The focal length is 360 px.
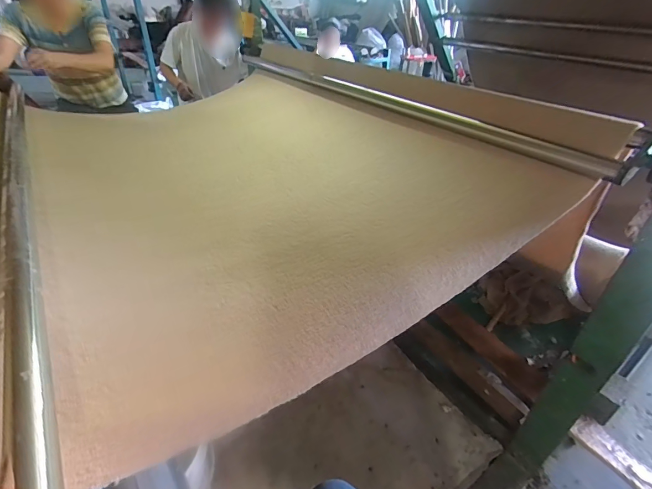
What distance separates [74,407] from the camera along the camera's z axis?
414 millimetres

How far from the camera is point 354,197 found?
0.976 metres

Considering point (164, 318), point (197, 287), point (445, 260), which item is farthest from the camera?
point (445, 260)

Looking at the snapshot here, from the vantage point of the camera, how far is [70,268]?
63.3 centimetres

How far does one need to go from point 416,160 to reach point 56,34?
187.3cm

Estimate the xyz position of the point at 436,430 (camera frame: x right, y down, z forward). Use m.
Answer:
(0.510, 0.858, 1.646)

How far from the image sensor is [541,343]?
2.180 m

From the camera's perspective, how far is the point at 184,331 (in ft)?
1.833

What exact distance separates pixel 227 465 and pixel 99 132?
4.336 feet

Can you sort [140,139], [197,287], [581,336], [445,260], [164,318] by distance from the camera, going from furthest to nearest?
1. [140,139]
2. [581,336]
3. [445,260]
4. [197,287]
5. [164,318]

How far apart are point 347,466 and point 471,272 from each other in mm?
1119

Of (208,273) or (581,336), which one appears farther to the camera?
(581,336)

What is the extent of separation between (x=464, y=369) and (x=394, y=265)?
1.101m

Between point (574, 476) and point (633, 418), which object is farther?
point (633, 418)

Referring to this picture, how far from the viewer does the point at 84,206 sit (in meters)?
0.841

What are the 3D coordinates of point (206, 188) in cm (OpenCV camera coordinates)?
(-35.4, -16.7, 105.7)

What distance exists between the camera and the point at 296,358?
0.571 metres

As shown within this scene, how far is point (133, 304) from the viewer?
22.86 inches

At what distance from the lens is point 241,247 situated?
0.790 meters

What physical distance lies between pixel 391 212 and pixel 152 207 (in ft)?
1.981

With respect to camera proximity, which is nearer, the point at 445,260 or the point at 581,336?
the point at 445,260

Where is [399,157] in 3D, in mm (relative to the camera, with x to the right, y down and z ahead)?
(228, -269, 1106)

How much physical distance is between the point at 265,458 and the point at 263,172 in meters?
1.141
